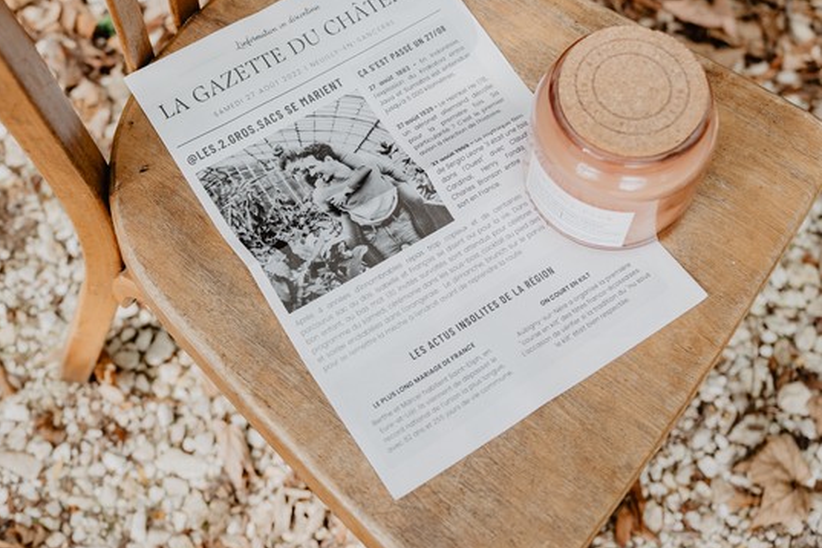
Compute the norm of the vector from the jar lid at (x=632, y=92) to the pink ceramic jar at (x=620, y=137). Tell me briefly.
=> Best guess: 2.6 centimeters.
What is the depth value of the jar lid? Answer in a sentence.
=> I'd estimate 75.5 centimeters.
What's the z-distance of the white paper flyer from the camera? Answer in a sentence.
=> The camera is 86.0 centimeters from the white paper flyer.
I need to know if the pink ceramic jar is closer than 170 centimeters to the camera.
=> Yes.
I'd like the distance from the camera to the point at (x=646, y=152). Tell me briefly.
=> Close to 74.2 centimeters.
